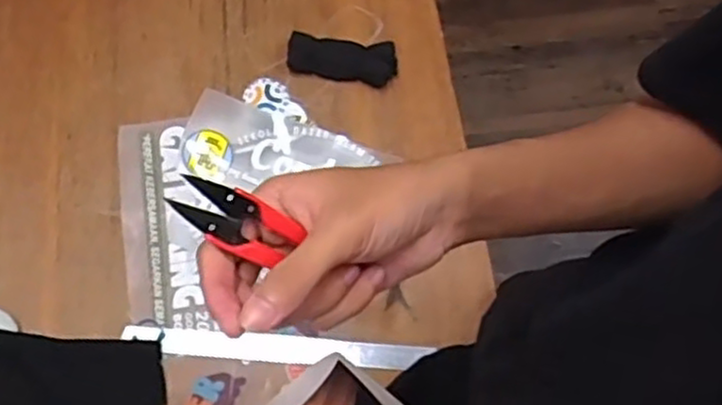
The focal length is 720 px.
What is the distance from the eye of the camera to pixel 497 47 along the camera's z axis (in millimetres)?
1816

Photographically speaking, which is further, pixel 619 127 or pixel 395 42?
pixel 395 42

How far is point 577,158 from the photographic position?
41.2cm

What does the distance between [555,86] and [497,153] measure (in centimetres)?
147.5

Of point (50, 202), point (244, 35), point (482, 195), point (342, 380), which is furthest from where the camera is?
point (244, 35)

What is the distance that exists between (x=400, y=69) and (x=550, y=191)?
501mm

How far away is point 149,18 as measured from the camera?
900 millimetres

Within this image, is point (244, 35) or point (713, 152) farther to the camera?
point (244, 35)

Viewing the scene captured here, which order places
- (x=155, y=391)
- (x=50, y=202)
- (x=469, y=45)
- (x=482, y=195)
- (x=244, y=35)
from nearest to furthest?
(x=482, y=195) < (x=155, y=391) < (x=50, y=202) < (x=244, y=35) < (x=469, y=45)

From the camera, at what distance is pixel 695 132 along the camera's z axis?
0.433 m

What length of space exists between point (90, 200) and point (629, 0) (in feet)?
5.059

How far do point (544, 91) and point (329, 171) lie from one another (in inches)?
59.86

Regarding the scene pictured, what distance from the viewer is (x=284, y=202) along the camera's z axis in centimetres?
34.9

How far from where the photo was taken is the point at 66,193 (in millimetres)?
827

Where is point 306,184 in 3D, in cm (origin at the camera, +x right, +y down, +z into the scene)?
(-2.7, -0.9, 35.3)

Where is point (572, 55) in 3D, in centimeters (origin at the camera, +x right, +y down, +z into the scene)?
(53.2, -37.1, 180.9)

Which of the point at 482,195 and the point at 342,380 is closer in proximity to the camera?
the point at 342,380

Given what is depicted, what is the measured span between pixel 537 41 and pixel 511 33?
0.229 feet

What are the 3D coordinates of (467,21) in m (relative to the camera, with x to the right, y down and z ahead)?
(0.274, -0.465, 1.844)

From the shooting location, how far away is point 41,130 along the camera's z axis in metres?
0.851

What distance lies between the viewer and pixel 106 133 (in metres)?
0.860

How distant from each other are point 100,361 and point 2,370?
0.091m

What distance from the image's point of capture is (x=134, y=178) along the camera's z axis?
82.1 centimetres
